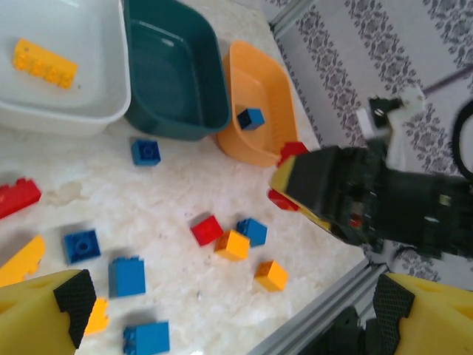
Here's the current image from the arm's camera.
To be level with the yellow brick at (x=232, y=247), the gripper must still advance 26.8 centimetres.
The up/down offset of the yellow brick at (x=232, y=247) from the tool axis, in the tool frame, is 20.1 centimetres down.
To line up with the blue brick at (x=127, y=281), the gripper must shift left.
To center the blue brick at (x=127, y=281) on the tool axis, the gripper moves 11.6 centimetres left and 16.7 centimetres down.
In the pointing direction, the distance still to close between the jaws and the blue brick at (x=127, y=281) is 16.6 centimetres.
